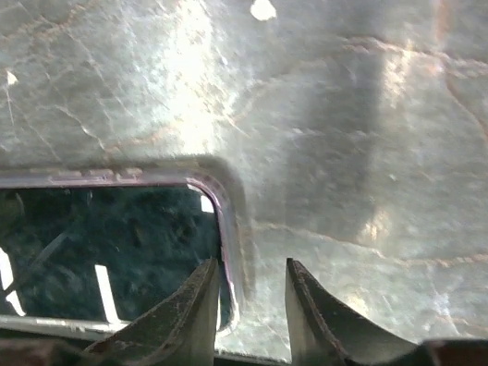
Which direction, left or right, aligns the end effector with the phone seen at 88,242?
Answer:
It's left for the phone seen at 88,242.
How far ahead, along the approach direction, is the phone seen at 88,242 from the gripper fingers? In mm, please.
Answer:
Estimated 19 millimeters.
